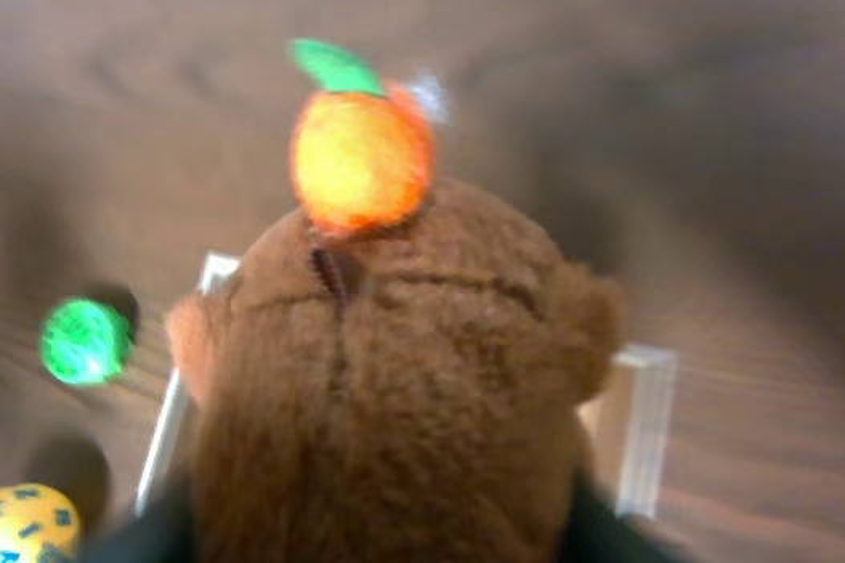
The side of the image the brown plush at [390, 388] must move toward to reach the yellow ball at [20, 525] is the left.
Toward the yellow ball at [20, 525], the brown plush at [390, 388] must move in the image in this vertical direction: down.
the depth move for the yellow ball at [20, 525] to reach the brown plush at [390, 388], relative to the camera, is closer
